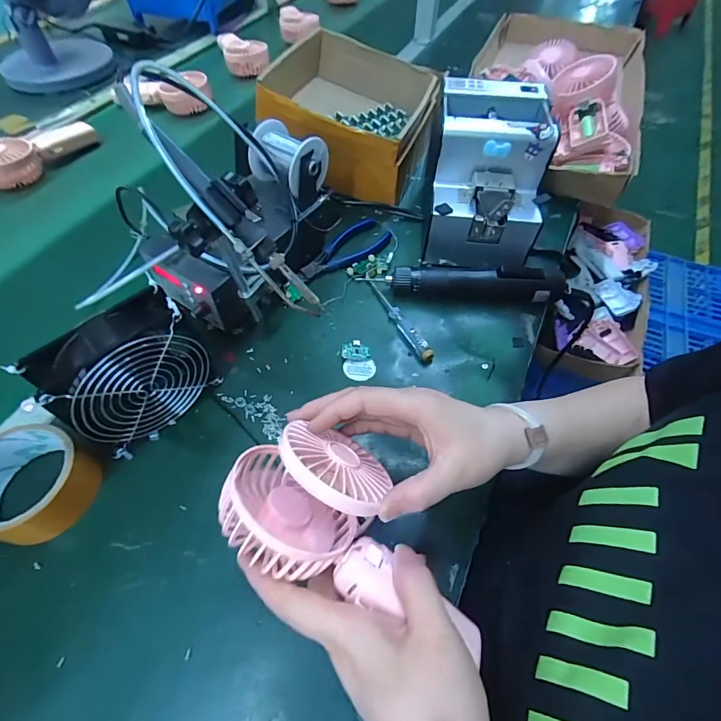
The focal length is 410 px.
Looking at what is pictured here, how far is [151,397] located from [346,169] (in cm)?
38.0

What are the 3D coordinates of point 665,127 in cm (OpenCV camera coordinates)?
(163.1, -124.7, 216.7)

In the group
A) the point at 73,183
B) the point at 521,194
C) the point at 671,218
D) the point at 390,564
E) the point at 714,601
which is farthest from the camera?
the point at 671,218

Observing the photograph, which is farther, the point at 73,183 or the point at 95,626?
the point at 73,183

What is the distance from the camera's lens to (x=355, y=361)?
0.435 metres

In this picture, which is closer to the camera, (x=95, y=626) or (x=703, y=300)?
(x=95, y=626)

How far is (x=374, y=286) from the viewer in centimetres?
48.9

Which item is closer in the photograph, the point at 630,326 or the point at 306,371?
the point at 306,371

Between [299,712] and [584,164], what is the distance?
694 millimetres

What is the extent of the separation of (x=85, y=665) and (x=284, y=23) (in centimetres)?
110.1

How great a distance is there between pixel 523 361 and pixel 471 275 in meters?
0.114

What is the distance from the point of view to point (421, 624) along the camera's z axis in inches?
8.21

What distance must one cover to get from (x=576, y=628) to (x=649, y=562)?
0.053 metres

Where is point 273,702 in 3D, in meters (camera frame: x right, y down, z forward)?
(-0.061, 0.239, 0.283)

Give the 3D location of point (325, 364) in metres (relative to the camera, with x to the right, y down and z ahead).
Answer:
(-0.038, 0.004, 0.436)

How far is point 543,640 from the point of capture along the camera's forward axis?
0.230 meters

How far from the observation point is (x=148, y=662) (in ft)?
0.957

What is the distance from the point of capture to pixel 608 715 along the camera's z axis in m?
0.186

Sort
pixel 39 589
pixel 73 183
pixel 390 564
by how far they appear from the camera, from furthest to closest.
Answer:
pixel 73 183, pixel 39 589, pixel 390 564

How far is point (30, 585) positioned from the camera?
319 millimetres

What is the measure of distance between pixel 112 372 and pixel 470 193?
402 mm

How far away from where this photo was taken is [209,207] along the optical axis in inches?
11.82

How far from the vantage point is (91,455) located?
0.356m
